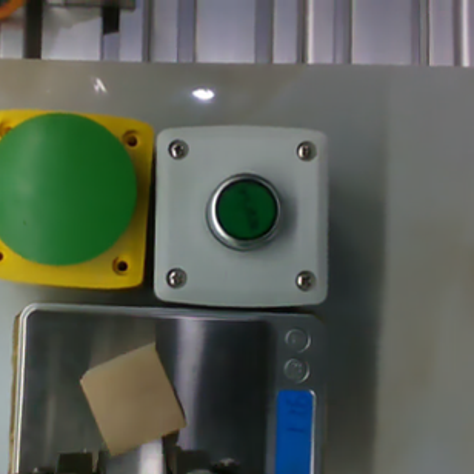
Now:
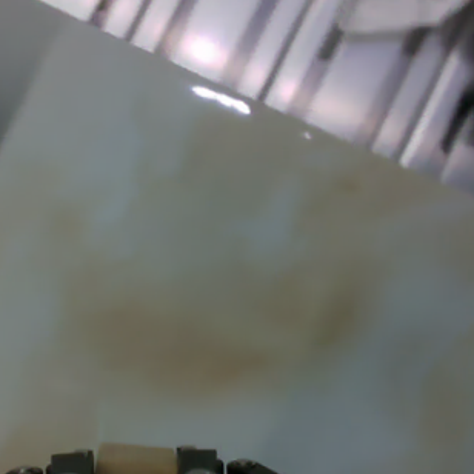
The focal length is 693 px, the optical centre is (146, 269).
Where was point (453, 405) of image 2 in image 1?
out of view
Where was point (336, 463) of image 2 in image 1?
out of view
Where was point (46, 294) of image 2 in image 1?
out of view
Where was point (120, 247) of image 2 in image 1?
out of view
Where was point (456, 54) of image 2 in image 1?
out of view
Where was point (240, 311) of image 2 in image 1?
out of view
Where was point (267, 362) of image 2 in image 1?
out of view
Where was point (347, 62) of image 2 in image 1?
out of view
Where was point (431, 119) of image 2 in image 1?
out of view
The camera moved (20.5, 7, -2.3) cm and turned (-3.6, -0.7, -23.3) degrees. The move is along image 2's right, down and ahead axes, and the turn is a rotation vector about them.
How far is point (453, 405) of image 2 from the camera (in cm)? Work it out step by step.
In image 1: out of view, so can't triangulate
Depth ≈ 36.3 cm
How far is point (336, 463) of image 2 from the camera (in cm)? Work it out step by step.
In image 1: out of view, so can't triangulate
Depth ≈ 36.4 cm
